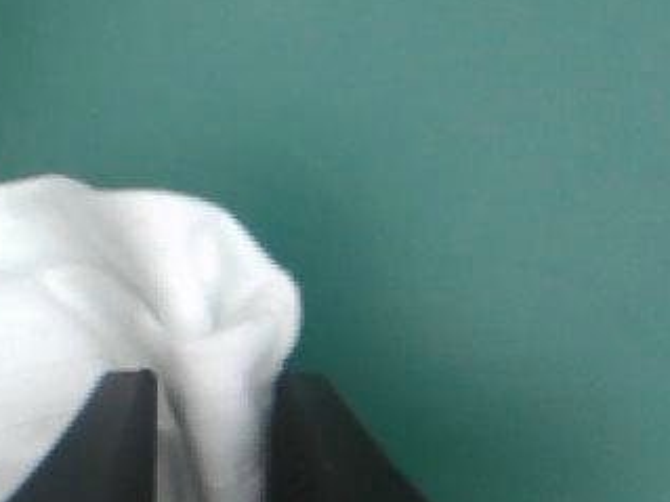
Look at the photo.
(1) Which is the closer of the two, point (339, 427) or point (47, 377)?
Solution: point (339, 427)
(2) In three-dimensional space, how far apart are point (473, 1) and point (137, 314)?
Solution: 72 mm
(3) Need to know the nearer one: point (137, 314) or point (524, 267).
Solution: point (137, 314)
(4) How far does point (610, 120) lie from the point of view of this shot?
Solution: 167 mm
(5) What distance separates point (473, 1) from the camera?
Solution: 165 mm
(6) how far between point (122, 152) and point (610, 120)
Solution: 76 mm
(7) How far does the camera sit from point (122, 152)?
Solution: 164 mm
